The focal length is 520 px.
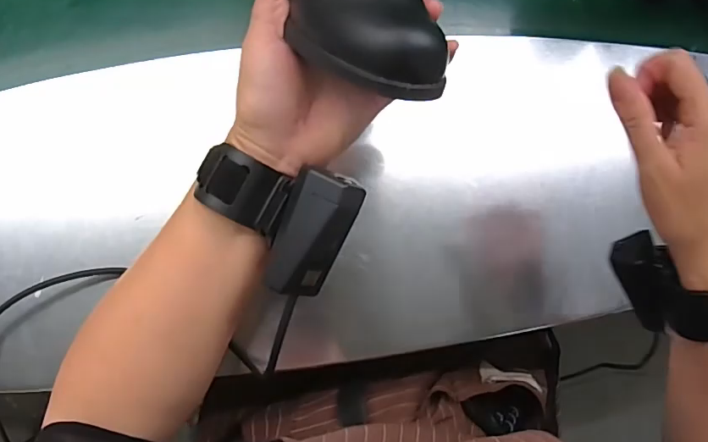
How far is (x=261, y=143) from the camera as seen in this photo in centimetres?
27.6

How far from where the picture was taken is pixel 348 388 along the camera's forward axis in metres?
0.40

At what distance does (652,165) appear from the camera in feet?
0.80

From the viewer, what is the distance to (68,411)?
0.875 ft

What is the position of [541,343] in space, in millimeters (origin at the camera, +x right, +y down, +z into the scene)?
(212, 136, 547)

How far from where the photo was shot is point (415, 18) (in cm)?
24.6

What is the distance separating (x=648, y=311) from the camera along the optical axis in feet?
1.01

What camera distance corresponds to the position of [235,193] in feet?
0.89

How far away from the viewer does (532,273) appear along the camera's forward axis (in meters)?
0.46

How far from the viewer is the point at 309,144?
0.933ft
